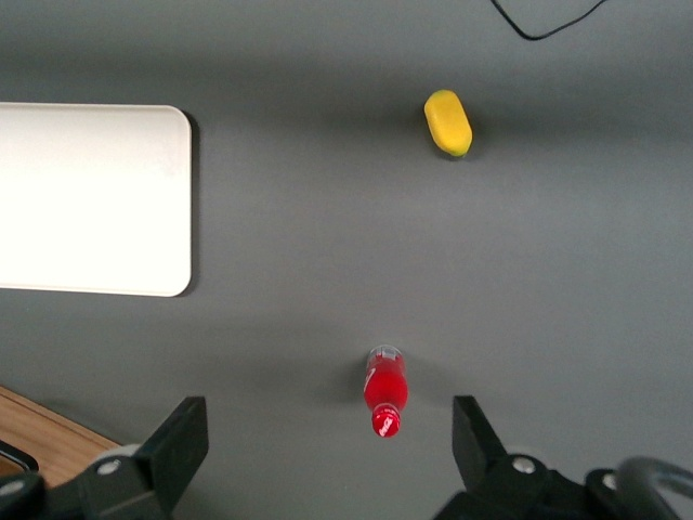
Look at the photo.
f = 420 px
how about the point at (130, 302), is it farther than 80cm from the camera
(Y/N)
N
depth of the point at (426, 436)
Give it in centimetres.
Depth: 60.5cm.
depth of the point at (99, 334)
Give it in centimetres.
Roughly 62.0cm.
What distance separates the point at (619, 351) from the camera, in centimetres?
57.9cm from the camera.
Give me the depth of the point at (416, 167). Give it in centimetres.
The depth is 57.4cm.
